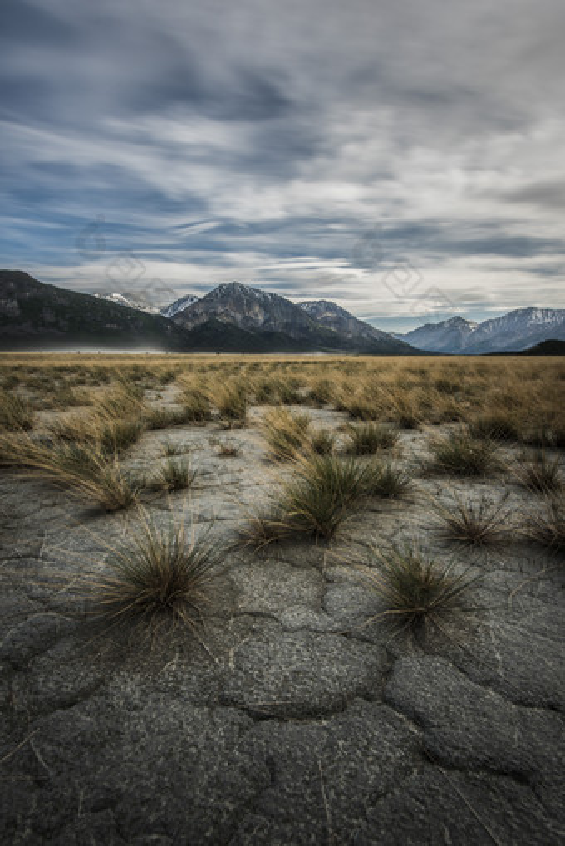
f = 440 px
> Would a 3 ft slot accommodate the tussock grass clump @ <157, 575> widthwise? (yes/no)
Yes
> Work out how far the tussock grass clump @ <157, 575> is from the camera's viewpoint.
4.3 ft
